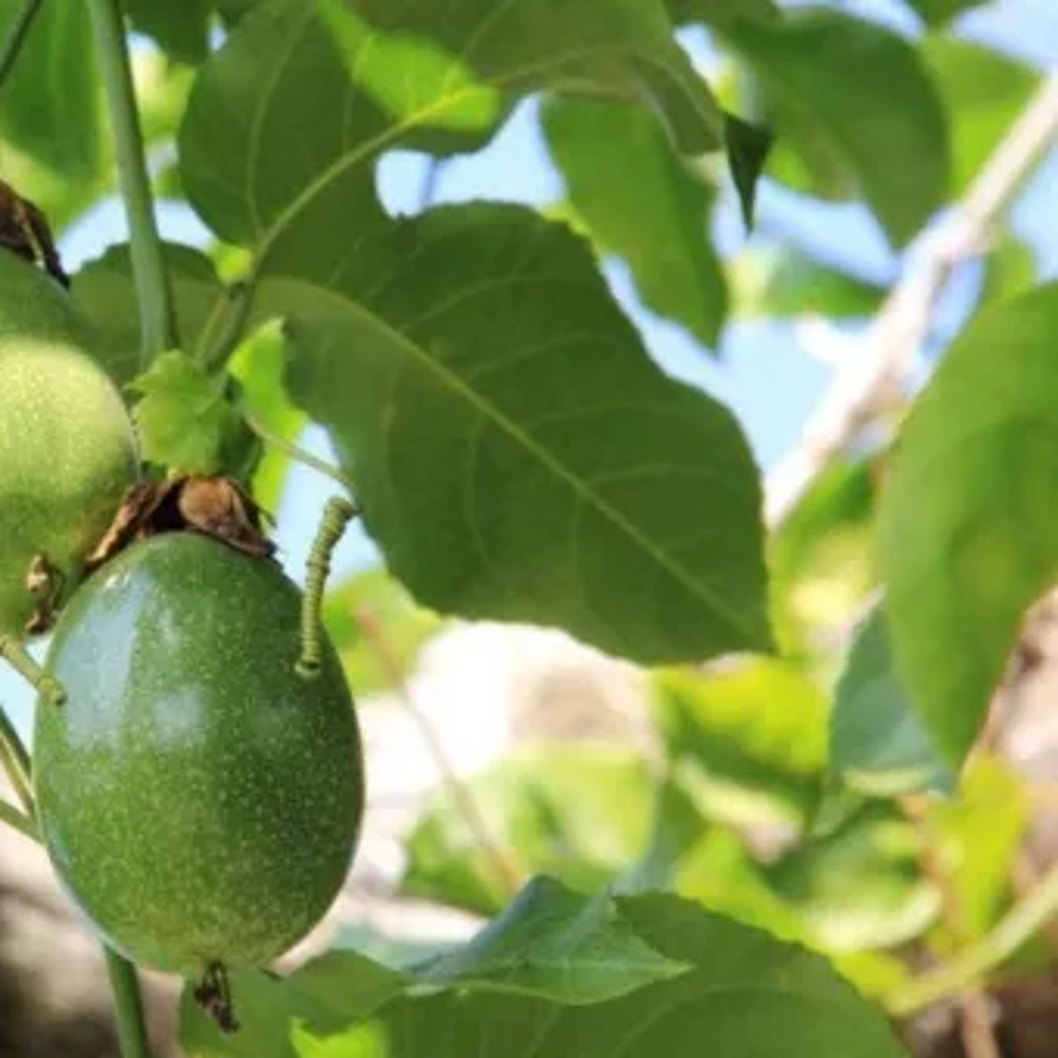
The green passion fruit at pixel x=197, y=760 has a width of 1.8 in.
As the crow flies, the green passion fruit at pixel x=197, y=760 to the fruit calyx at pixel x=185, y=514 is 1.7 in.
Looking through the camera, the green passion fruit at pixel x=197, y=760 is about 20.2 in away.
